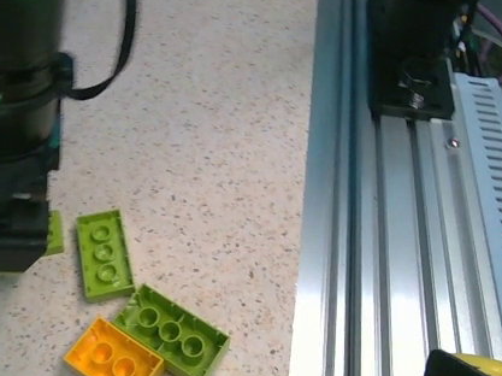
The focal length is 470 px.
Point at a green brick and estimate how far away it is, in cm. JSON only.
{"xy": [190, 345], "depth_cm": 27.4}
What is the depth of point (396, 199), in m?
0.355
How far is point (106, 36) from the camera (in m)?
0.483
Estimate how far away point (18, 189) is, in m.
0.233
